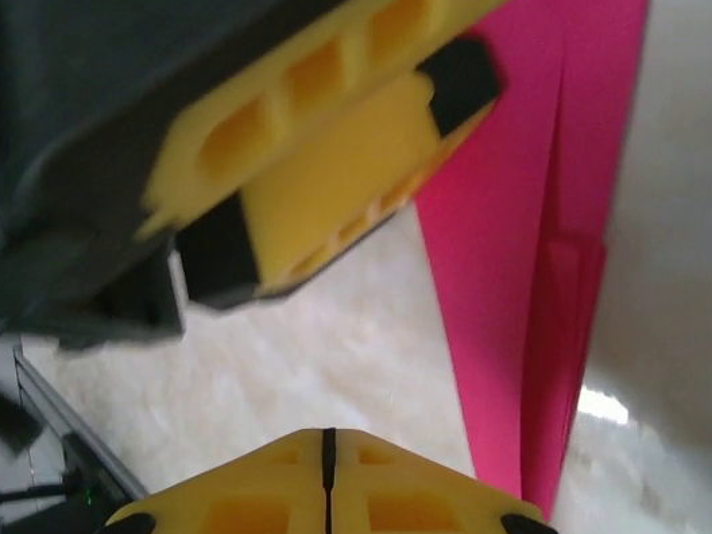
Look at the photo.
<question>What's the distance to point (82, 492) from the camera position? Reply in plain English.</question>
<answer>The estimated depth of point (82, 492) from the camera is 350 mm.</answer>
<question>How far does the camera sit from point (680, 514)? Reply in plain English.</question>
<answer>The camera is separated from point (680, 514) by 99 mm.</answer>
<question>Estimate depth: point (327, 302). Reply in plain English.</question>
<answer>From the viewpoint of this photo, point (327, 302) is 161 mm away.</answer>
